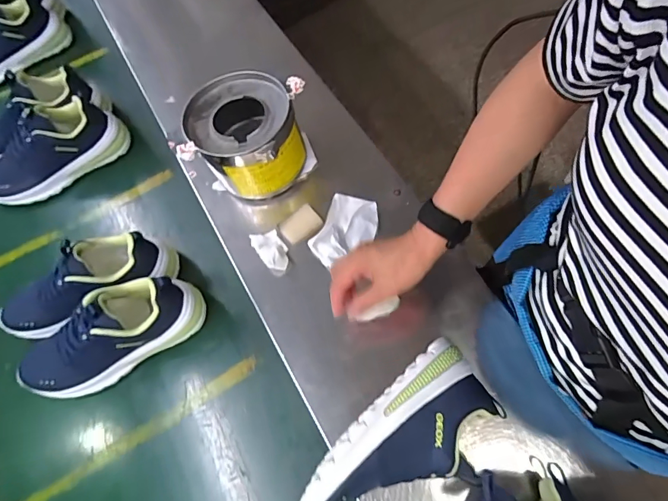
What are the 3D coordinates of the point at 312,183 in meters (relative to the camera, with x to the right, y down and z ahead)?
(-0.030, -0.100, 0.630)

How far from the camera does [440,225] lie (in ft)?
1.32

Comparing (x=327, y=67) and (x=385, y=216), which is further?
(x=327, y=67)

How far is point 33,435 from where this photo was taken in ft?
1.85

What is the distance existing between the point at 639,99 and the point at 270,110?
450 millimetres

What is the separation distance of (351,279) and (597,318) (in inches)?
9.02

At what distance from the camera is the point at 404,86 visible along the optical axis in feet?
5.07

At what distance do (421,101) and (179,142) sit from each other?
116.4cm

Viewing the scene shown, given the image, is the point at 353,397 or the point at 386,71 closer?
the point at 353,397

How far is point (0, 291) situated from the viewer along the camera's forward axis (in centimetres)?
65.0

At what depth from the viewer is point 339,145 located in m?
0.65

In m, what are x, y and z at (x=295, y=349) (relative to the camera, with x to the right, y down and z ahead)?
(-0.045, 0.122, 0.537)

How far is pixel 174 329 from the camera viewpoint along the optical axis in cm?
56.2

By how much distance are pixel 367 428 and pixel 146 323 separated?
0.943 feet

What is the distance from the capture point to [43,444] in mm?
556

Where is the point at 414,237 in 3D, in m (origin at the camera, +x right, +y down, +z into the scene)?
(0.083, -0.013, 0.426)

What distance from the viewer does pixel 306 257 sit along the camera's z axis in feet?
1.92

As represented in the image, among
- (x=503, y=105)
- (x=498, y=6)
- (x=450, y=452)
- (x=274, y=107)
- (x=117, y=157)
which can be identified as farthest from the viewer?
(x=498, y=6)

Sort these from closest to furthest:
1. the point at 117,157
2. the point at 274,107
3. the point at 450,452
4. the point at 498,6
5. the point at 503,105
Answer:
1. the point at 503,105
2. the point at 450,452
3. the point at 274,107
4. the point at 117,157
5. the point at 498,6

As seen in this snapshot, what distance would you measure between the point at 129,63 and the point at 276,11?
108.7cm

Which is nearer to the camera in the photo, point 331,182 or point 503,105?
point 503,105

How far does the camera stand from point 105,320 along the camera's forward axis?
511 millimetres

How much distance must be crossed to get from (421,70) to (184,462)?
58.50 inches
